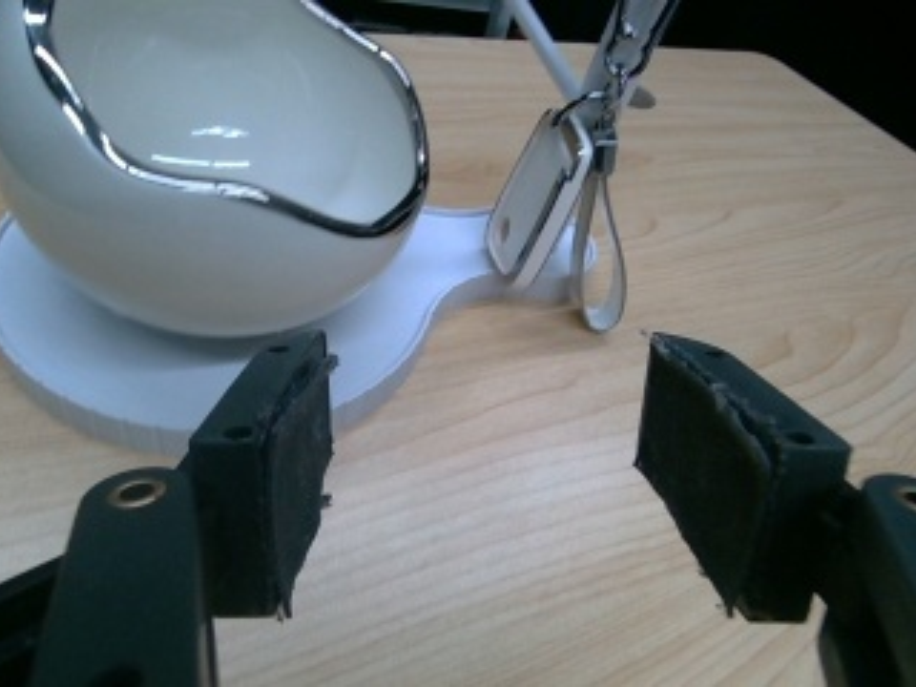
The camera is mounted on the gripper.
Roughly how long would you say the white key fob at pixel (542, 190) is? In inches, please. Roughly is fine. approximately 3 inches
